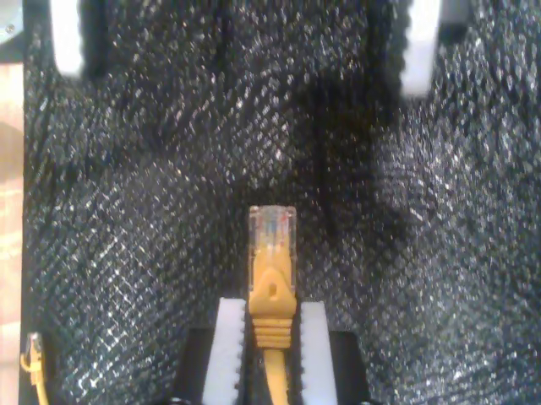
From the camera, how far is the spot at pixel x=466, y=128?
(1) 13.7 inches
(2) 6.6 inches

1

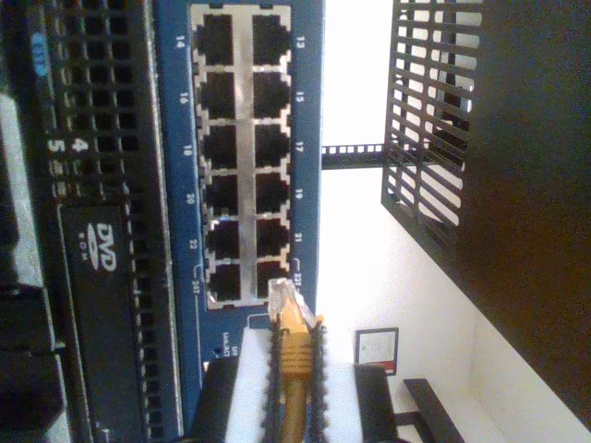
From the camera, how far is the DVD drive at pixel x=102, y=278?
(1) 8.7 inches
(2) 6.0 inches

2

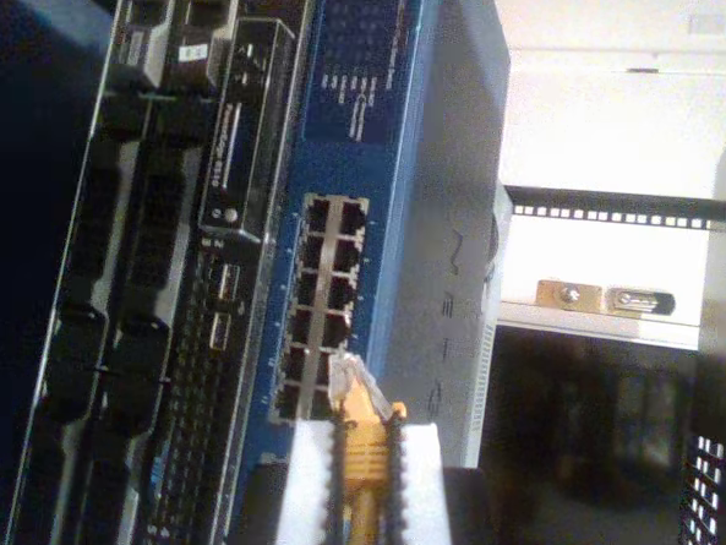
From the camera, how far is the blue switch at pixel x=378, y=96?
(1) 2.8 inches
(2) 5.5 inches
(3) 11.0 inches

3

